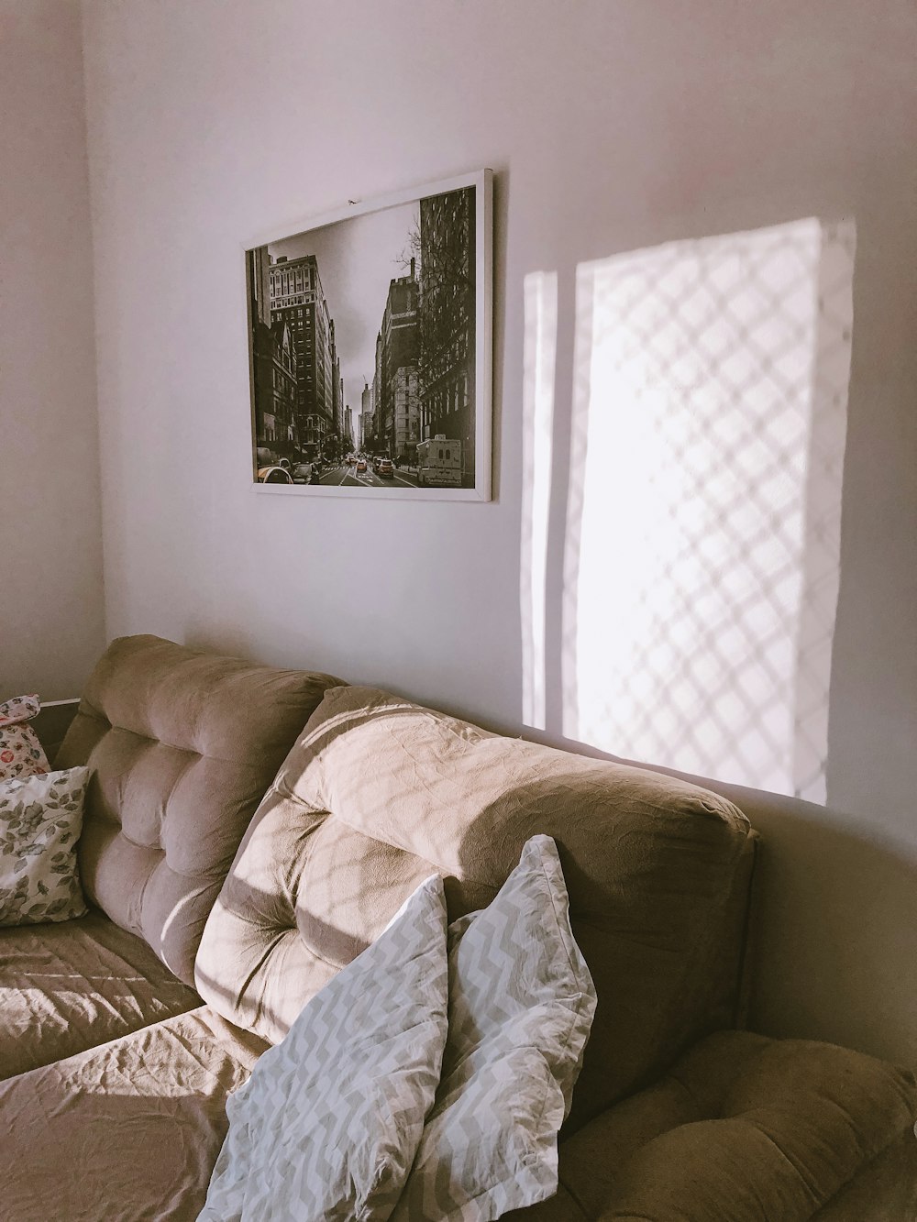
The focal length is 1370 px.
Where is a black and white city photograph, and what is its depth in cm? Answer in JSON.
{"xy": [376, 349], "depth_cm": 228.5}
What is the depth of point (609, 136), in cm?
189.5
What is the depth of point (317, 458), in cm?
245.0
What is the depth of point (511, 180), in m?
2.03
